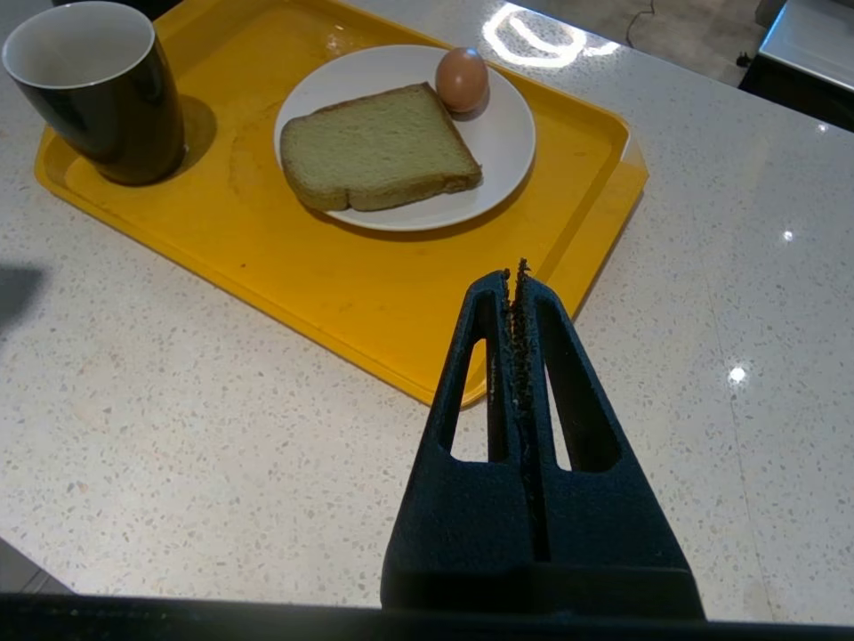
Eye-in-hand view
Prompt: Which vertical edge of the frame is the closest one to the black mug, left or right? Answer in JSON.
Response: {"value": "left"}

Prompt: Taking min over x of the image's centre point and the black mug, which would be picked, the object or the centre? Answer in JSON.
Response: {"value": "the object"}

